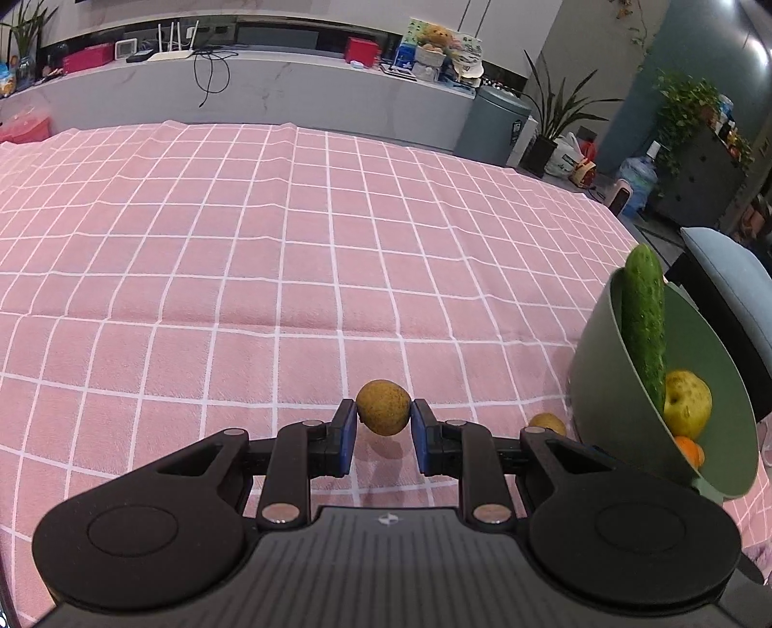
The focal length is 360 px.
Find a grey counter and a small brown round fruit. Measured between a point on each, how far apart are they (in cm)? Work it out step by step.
Grey counter: pixel (266, 92), depth: about 120.1 cm
Small brown round fruit: pixel (384, 407), depth: about 14.4 cm
Gap across the image: about 110.9 cm
Depth gap = 120.1 - 14.4 = 105.7 cm
Distance = sqrt(gap across the image^2 + depth gap^2) = sqrt(110.9^2 + 105.7^2) = 153.2 cm
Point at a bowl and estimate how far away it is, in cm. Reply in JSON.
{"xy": [608, 387], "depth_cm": 17.3}
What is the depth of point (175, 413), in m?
0.159
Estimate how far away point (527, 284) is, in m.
0.317
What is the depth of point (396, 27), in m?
1.262
